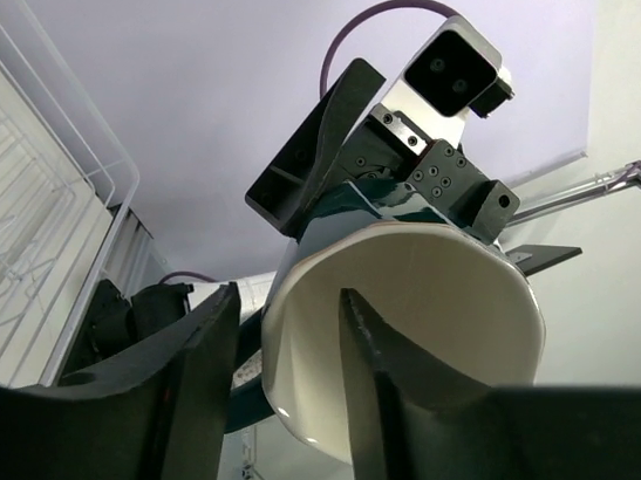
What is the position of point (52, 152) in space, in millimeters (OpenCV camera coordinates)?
(-401, -130, 669)

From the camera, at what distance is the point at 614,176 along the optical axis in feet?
2.92

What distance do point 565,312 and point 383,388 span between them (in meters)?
1.42

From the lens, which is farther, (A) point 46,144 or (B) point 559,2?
(B) point 559,2

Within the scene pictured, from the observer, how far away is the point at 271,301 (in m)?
0.13

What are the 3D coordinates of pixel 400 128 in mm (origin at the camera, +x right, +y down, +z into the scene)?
(47, -66, 271)

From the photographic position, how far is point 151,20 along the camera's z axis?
642mm

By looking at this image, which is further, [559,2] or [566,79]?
[566,79]

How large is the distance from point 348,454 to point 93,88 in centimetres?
71.3

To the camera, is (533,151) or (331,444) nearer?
(331,444)

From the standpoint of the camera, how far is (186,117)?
73.7 cm

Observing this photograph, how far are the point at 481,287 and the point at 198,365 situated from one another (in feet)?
0.29

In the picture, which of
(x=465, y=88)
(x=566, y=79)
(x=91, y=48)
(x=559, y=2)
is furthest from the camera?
(x=566, y=79)

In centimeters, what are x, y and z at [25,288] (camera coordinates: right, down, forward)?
(-35.2, 5.8, 53.1)

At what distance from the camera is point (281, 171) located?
0.790 ft

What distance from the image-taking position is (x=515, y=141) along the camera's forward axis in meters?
0.90

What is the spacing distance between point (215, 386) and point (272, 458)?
4.237 ft

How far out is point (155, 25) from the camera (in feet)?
2.12

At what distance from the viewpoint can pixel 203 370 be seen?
0.10 meters

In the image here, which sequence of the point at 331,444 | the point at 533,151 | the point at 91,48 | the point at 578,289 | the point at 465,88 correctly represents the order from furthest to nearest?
1. the point at 578,289
2. the point at 533,151
3. the point at 91,48
4. the point at 465,88
5. the point at 331,444

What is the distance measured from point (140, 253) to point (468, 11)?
68.4cm

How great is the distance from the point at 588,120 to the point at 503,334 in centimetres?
93.3

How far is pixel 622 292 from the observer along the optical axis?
1.29 m
